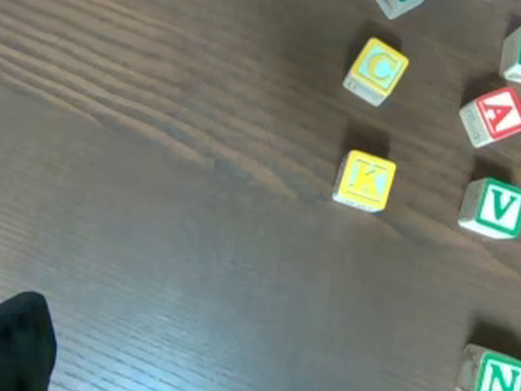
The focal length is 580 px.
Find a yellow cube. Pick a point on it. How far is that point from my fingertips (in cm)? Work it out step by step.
Where the fingertips would meet: pixel (318, 327), depth ≈ 9.5 cm
Yellow cube: pixel (364, 179), depth ≈ 35.3 cm
Forward = object depth - fingertip depth = 35.3 - 9.5 = 25.8 cm
Right of the fingertips ≈ 2.6 cm
Down from the fingertips ≈ 0.0 cm
Total distance = √(forward² + right² + down²) = √(25.8² + 2.6² + 0.0²) = 25.9 cm
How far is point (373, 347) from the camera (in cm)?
36.2
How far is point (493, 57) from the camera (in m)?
0.41
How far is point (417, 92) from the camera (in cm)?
40.1
